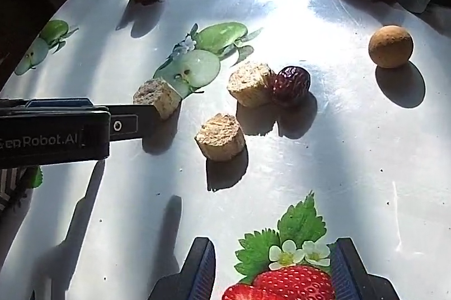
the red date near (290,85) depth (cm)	19
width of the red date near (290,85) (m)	0.02
